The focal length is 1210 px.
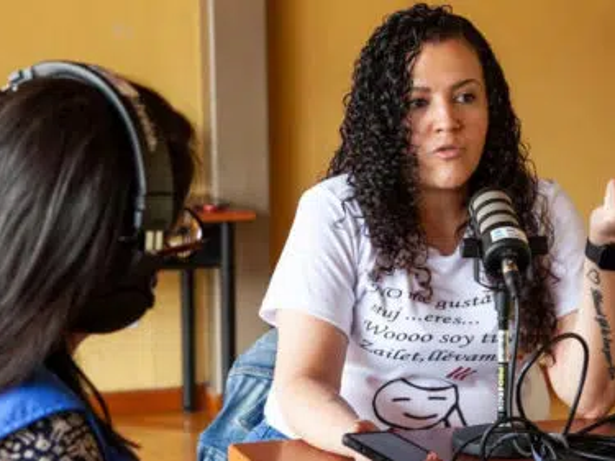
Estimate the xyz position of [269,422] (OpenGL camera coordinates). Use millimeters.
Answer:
(-60, -304, -1927)

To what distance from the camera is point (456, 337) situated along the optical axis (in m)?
1.90

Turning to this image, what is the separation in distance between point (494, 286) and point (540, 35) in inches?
130

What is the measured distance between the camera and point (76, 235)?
41.4 inches

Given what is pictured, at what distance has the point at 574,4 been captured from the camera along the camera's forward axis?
4.61 metres

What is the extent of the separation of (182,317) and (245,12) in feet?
3.57

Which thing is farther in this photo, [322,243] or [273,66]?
[273,66]

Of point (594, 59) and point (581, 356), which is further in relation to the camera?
point (594, 59)

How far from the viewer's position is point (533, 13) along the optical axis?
4.56 m

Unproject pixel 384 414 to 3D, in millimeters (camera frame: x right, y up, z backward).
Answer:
(120, -286, -1885)

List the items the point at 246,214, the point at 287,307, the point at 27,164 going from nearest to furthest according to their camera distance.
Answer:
the point at 27,164, the point at 287,307, the point at 246,214

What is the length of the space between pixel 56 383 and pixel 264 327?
3264mm

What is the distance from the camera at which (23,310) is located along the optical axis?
1052 millimetres

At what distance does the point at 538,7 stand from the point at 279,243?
1.32 meters

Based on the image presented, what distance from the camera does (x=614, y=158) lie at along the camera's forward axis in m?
4.77

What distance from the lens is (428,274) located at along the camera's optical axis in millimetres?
1937

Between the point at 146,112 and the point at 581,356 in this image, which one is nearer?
the point at 146,112

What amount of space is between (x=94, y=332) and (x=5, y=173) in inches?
7.0

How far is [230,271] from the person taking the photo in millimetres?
4003

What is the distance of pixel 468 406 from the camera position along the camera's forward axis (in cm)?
188

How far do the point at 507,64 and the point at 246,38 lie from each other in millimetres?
1048

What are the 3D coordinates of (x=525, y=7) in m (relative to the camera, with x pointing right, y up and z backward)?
(0.82, 0.84, -4.55)

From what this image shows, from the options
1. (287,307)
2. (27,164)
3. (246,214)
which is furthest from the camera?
(246,214)
